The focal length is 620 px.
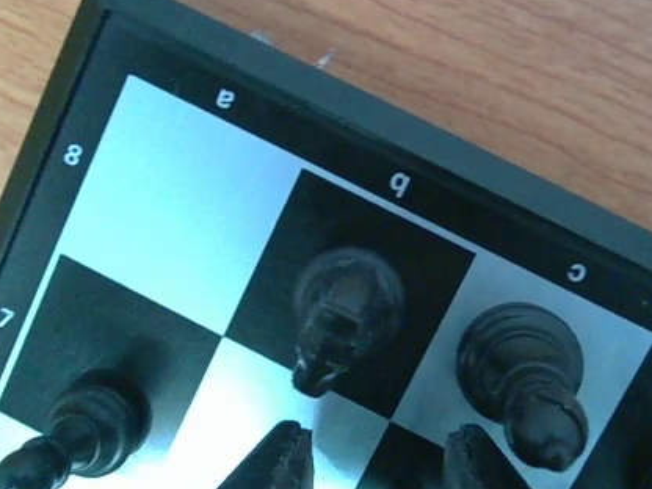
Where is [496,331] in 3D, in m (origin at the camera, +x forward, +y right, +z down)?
(0.091, 0.026, 0.013)

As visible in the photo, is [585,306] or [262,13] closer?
[585,306]

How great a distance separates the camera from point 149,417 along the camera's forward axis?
10.9 cm

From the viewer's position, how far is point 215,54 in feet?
0.330

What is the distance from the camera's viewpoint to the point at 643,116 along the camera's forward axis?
106 millimetres

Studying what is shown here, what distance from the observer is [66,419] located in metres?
0.102

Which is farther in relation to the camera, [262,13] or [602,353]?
[262,13]

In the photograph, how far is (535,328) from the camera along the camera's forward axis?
0.089 meters

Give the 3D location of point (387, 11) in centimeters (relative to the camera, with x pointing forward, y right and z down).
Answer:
(11.2, 1.1, -4.3)

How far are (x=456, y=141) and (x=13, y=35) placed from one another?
0.294 ft

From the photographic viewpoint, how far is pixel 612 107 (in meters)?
0.107

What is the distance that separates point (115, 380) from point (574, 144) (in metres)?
0.092

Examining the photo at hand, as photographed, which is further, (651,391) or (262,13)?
(262,13)

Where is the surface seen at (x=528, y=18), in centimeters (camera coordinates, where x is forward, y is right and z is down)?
(10.8, 3.7, -4.1)

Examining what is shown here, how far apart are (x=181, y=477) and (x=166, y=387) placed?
16 millimetres

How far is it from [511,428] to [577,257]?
0.037m

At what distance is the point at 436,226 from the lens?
0.098m

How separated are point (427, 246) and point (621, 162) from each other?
0.042 metres

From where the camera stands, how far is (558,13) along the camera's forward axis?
0.107 metres

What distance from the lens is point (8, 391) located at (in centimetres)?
11.3
